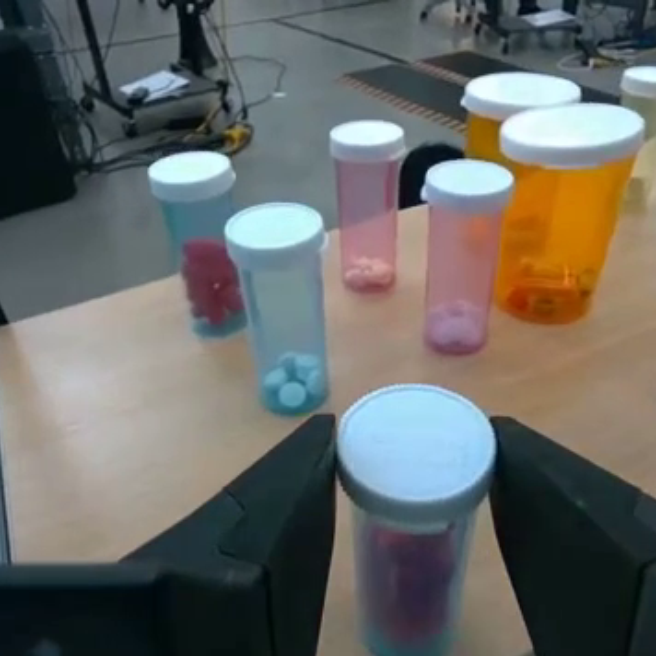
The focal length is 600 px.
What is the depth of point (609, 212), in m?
0.200
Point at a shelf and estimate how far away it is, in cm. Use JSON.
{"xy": [133, 433], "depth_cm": 18.6}
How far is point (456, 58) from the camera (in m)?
3.226
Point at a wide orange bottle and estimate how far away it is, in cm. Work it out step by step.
Pixel: (564, 210)
Endpoints: (569, 321), (572, 104)
Span in pixels = √((572 - 569)² + (321 - 104)²) = 217 px
Physical span ≈ 7.7 cm
Depth = focal length × physical span / span in pixels = 600 × 7.7 / 217 = 21.3 cm
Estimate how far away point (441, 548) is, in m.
0.105
